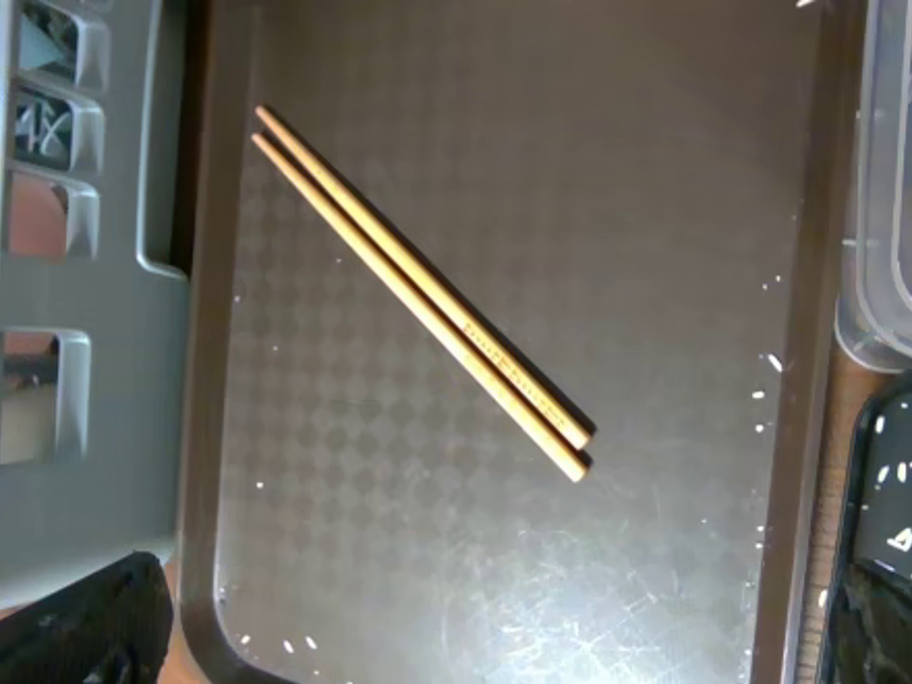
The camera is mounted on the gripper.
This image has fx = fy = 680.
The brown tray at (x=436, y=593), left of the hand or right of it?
Left, that's it.

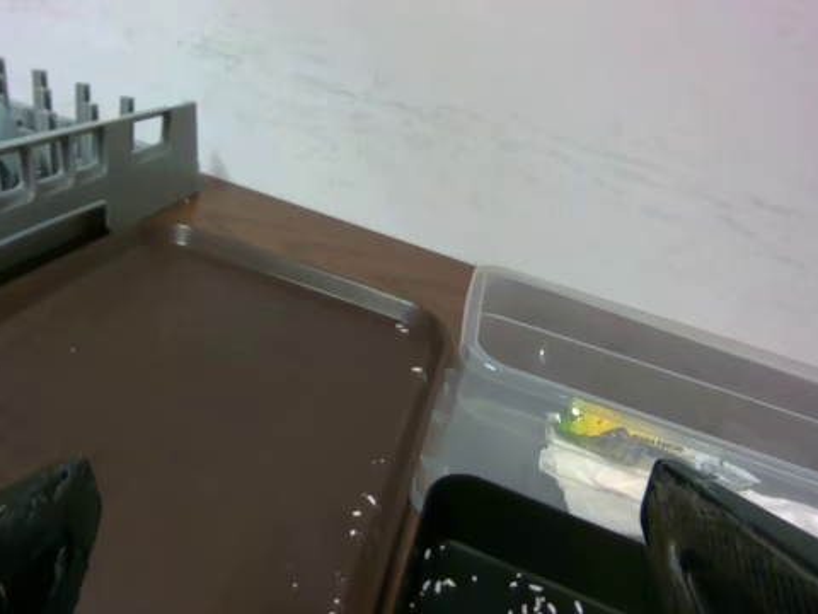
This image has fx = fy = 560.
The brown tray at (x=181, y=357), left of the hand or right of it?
Left, that's it.

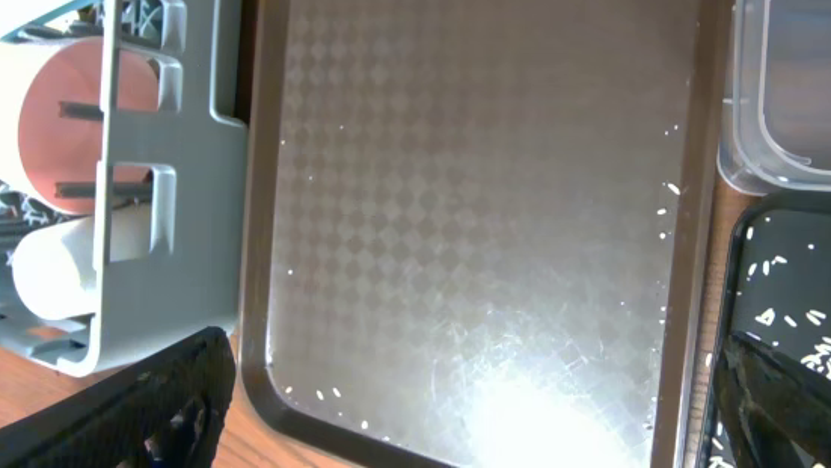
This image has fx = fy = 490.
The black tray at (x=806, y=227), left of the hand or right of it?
Right, that's it.

